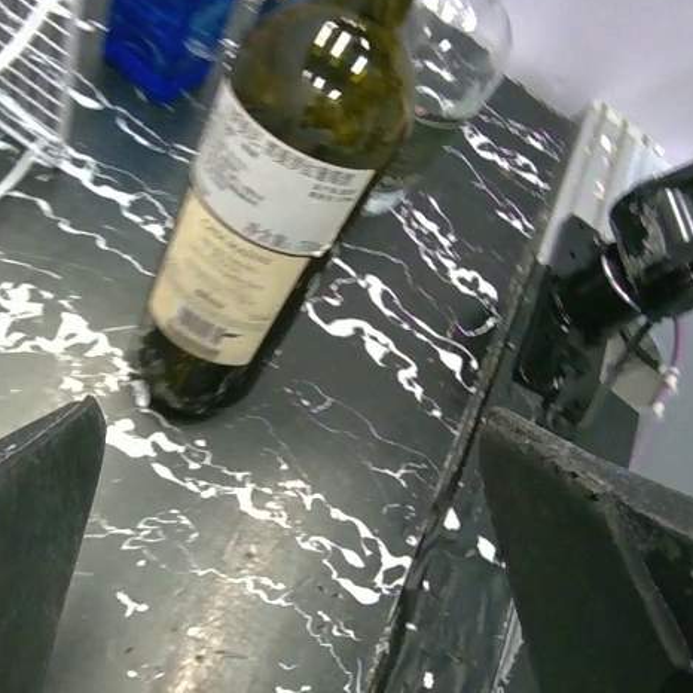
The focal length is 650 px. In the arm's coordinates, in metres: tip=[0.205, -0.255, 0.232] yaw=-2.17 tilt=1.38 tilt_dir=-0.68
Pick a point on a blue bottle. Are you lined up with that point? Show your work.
Blue bottle: pixel (170, 12)
Spot straight below the gripper: (126, 561)
Error right in the picture ≈ -0.024 m (as if seen from straight overhead; perspective puts the point's pixel right of the landing spot)
Error up in the picture ≈ 0.321 m
Picture right, in the arm's axes = (cos(yaw), sin(yaw)) = (cos(-2.17), sin(-2.17)) = (-0.564, -0.826)
Picture up, in the arm's axes = (-sin(yaw), cos(yaw)) = (0.826, -0.564)
Move = error right × picture right + error up × picture up = -0.024 × (-0.564, -0.826) + 0.321 × (0.826, -0.564) = (0.279, -0.161) m
Goal = tip + move = (0.205, -0.255) + (0.279, -0.161) = (0.484, -0.416) m
Distance to move = √(0.279² + (-0.161)²) = 0.322 m
Lined up (within 0.02 m)? 0.322 ≥ 0.02, so no
